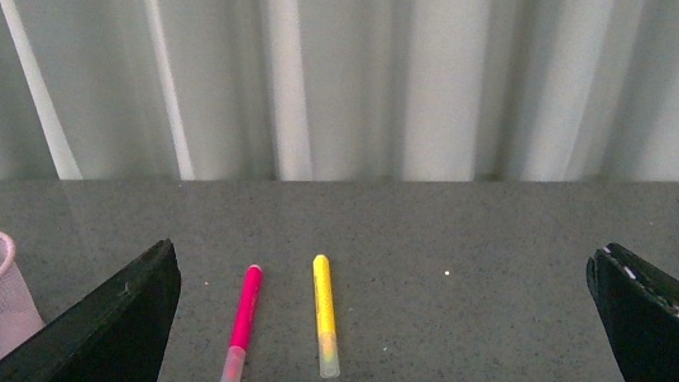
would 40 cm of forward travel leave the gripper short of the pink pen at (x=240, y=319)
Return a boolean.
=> false
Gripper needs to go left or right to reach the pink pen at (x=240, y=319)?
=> left
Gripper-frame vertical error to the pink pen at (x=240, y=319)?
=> down 28.5 cm
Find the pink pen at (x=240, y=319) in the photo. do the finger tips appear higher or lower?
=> higher
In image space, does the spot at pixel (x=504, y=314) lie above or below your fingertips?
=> below
